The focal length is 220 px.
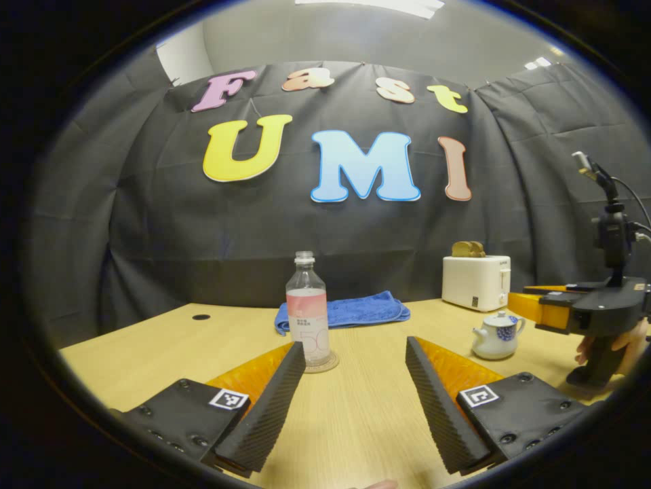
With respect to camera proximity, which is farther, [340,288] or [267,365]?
[340,288]

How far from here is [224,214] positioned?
0.695 metres

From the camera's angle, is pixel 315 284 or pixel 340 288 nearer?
pixel 315 284

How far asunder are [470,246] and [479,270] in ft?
0.367

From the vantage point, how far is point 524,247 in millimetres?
720

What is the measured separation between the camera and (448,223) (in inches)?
27.96

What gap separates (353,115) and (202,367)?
3.245 ft

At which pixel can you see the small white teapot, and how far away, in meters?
(496,337), 0.230 meters

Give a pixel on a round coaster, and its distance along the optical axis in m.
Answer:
(325, 366), 0.310 m

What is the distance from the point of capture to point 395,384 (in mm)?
235

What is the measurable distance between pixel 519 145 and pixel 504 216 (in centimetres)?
48.4

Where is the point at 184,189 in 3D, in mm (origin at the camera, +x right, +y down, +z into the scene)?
(-558, -240, 691)

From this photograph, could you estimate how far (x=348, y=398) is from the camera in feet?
0.711

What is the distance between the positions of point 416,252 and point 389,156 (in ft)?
1.334

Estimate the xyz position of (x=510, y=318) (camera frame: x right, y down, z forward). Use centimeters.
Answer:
(29.9, 13.9, 23.6)

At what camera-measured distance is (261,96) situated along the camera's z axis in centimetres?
71.1

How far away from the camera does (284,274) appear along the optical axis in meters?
0.700

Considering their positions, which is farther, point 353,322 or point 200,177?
point 200,177

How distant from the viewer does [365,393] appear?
22.4cm

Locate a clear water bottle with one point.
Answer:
(308,310)
